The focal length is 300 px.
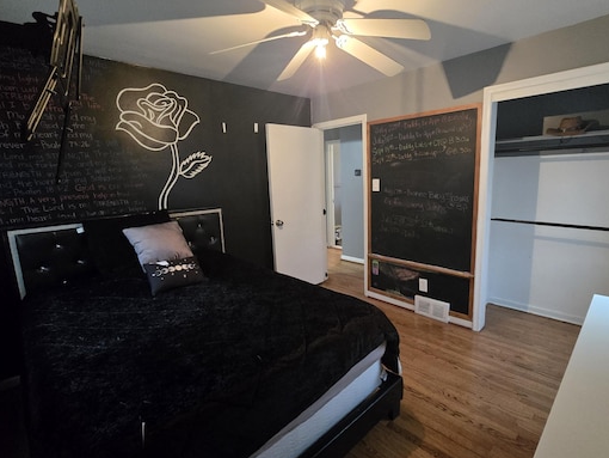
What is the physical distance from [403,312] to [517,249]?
4.50ft

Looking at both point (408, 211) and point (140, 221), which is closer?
point (140, 221)

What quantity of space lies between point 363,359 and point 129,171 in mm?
2451

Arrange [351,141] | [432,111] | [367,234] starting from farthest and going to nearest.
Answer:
1. [351,141]
2. [367,234]
3. [432,111]

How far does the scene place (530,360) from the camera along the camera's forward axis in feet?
7.32

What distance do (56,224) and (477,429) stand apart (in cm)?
314

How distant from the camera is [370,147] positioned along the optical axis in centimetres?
327

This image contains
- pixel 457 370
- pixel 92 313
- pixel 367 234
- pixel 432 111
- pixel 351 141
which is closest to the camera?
pixel 92 313

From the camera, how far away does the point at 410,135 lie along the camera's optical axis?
290 centimetres

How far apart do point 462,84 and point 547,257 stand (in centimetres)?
189

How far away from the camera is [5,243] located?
7.26 feet

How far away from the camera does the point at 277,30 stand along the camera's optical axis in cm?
205

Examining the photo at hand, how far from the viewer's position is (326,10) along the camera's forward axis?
1576 millimetres

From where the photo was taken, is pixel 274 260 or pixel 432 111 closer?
pixel 432 111

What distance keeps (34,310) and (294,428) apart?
168 cm

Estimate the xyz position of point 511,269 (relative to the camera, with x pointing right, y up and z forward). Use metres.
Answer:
(2.23, -0.43, 3.04)

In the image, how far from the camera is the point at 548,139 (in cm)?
252

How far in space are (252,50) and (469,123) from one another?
1.91m

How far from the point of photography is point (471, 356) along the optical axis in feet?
7.67

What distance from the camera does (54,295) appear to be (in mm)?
2069

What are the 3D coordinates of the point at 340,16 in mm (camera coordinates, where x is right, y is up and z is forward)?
(213, 1186, 1624)

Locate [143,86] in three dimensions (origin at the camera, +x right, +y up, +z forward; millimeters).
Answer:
(-1385, 1252, 2726)

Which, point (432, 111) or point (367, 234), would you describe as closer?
point (432, 111)
